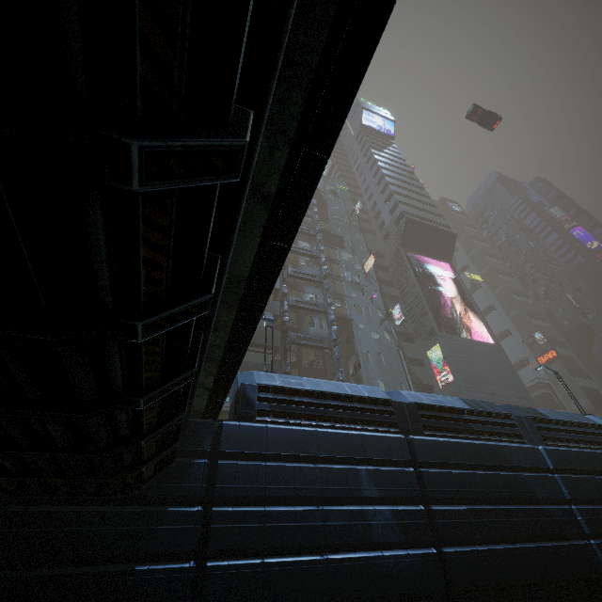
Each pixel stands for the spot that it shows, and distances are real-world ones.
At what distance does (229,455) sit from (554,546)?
10052 mm

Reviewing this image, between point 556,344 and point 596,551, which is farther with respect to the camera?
point 556,344

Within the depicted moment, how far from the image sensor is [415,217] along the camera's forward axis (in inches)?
1741

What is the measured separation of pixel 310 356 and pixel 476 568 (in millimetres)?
20962

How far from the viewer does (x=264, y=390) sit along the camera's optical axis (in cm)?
959

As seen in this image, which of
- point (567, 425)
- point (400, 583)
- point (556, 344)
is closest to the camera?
point (400, 583)

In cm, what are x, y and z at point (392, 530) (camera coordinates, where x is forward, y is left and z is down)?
(769, -234, 585)

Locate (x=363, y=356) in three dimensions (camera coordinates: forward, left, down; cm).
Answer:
(2852, -593, 530)

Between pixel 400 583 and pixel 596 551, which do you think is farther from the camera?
pixel 596 551

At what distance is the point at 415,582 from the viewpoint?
7.12m

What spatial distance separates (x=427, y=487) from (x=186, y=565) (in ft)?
21.6

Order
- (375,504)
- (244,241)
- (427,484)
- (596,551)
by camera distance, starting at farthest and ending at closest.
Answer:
(596,551) > (427,484) > (375,504) > (244,241)

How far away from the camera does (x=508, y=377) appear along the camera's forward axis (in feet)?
105

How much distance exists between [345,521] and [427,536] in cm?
237

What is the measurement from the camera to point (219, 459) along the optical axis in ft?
24.7

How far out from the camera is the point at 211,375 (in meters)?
6.52

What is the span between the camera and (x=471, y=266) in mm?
67438

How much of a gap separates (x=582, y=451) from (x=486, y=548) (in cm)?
735

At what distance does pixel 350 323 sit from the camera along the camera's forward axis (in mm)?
31906

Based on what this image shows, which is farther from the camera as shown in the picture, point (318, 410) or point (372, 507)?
point (318, 410)

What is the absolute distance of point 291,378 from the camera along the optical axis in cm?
1059

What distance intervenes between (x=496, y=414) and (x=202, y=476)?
458 inches

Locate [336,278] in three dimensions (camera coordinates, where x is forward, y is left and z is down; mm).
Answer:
(34812, -4080, -2557)
